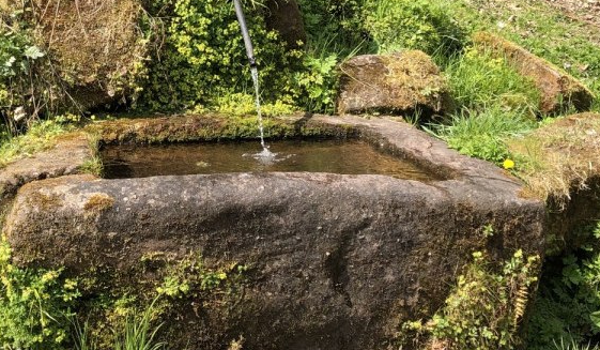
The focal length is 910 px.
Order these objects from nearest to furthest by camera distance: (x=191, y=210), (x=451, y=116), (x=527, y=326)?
(x=191, y=210) → (x=527, y=326) → (x=451, y=116)

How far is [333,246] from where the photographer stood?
4.28 metres

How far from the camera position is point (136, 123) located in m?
5.02

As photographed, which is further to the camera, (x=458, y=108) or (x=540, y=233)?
(x=458, y=108)

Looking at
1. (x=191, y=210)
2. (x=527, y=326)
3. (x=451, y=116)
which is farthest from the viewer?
(x=451, y=116)

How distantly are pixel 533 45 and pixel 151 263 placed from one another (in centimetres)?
449

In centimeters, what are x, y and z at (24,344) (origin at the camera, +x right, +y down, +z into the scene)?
(-123, 76, 396)

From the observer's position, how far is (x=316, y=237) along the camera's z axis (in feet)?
13.9

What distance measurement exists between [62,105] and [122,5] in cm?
72

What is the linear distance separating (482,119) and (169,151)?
202 centimetres

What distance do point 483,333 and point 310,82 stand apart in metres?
1.98

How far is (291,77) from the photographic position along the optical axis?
582cm

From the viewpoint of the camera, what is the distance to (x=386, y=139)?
5218 mm

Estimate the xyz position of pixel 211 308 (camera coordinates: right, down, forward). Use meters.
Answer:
(-0.41, 0.61, 4.17)

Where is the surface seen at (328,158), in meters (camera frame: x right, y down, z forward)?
(0.15, -0.09, 5.07)

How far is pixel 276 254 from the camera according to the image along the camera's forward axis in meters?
4.21

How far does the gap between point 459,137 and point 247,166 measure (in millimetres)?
1346

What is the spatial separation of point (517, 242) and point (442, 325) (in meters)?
0.55

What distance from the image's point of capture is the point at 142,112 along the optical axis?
17.8 feet

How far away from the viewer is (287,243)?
4212 millimetres

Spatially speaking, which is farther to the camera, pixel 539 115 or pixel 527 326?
pixel 539 115

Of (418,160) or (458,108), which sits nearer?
(418,160)

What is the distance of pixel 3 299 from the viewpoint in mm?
3966
